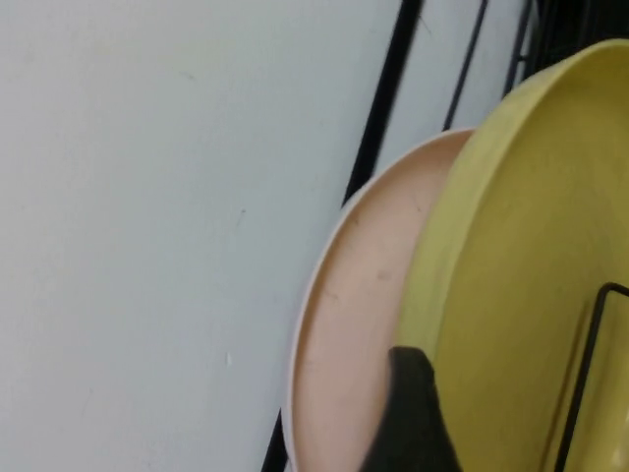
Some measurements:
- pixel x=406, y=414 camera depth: 8.6 cm
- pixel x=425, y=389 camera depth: 9.3 cm
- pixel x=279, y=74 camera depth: 28.2 cm
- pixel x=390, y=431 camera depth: 8.2 cm
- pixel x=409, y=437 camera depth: 8.1 cm
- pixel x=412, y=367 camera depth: 10.1 cm
